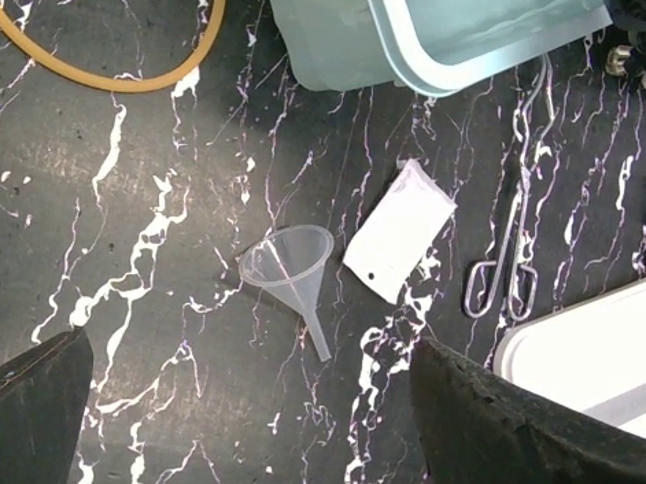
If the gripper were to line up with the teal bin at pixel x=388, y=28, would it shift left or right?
right
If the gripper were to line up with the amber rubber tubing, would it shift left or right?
left
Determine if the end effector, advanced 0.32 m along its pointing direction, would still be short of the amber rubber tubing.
no
